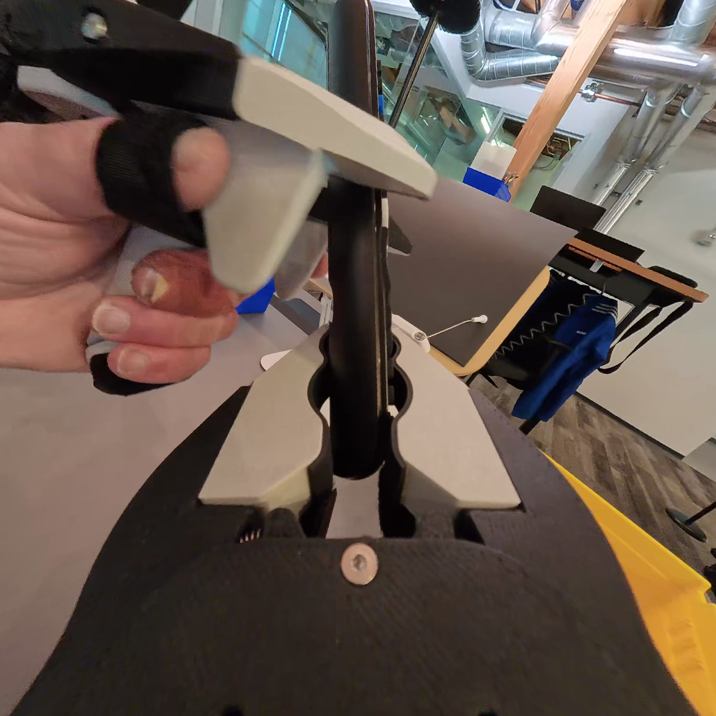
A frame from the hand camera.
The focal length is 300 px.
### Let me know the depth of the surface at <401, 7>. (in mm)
2636 millimeters.

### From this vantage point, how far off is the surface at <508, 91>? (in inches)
131.9 inches.

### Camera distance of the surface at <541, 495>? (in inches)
2.5 inches.

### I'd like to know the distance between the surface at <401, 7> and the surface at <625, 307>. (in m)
3.353 meters.

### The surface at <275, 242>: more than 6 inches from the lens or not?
Nope.

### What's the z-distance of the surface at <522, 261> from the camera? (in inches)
16.6 inches.

